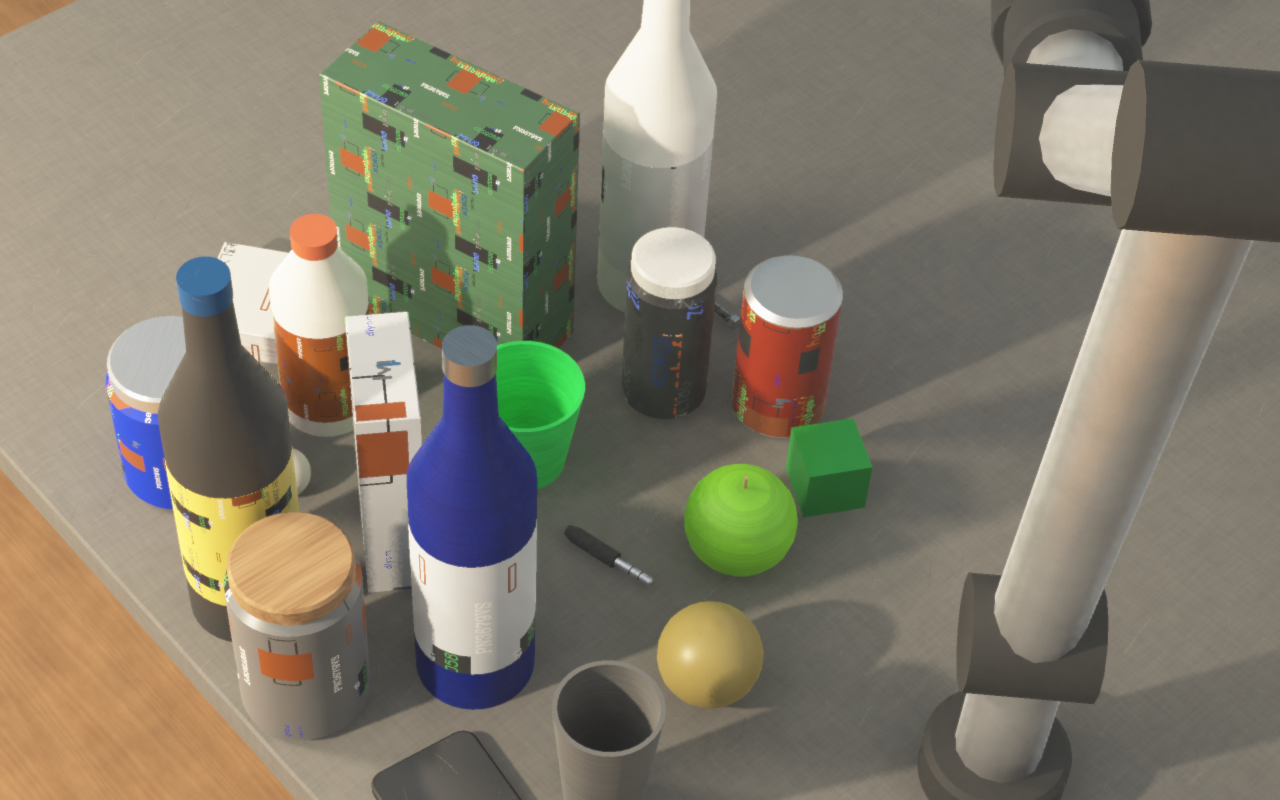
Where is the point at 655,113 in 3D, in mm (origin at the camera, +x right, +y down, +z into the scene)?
(10, -191, 1540)

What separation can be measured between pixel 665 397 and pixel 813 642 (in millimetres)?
208

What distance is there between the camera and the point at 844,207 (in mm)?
1769

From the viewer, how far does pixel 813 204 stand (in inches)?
69.66

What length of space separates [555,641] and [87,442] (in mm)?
360

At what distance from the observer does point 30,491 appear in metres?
1.571

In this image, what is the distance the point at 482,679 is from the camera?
1.435 metres

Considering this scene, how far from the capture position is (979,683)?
1.309 meters

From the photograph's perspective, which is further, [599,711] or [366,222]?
[366,222]

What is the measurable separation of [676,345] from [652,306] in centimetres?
3.9

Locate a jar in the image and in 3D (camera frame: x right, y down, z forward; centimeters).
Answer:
(298, 625), at (-19.9, 13.1, 134.9)

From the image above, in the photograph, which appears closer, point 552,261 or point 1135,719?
point 1135,719

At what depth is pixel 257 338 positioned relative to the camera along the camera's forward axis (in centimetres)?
162.2

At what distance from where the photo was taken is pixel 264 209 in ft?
5.710

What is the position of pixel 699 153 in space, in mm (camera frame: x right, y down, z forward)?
(41, -168, 1578)

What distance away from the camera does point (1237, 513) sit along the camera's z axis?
5.217ft

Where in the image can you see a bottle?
(472, 538)

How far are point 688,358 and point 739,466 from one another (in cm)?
9.6

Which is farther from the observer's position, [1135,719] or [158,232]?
[158,232]
